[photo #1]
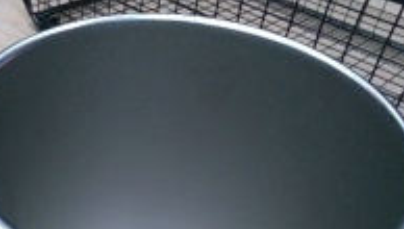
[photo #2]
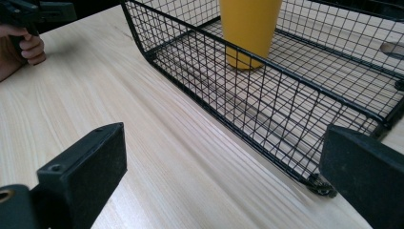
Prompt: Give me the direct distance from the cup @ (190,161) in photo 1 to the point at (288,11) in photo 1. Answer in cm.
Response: It's about 33.8 cm.

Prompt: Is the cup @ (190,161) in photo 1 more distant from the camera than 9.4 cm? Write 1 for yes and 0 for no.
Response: 1

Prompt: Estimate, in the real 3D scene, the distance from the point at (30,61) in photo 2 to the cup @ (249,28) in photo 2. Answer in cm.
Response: Around 38.1 cm, point to point.

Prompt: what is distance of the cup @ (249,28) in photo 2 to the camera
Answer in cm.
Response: Approximately 23.8 cm.

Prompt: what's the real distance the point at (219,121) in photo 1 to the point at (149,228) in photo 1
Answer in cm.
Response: Around 3.9 cm, point to point.

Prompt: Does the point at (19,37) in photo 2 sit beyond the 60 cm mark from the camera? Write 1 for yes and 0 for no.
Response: 0

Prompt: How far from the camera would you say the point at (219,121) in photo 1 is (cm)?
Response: It's about 11.2 cm away.

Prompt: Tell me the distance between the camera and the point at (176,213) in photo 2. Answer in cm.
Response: Maybe 18.2 cm.

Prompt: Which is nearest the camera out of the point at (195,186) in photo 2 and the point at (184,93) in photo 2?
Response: The point at (195,186) in photo 2.

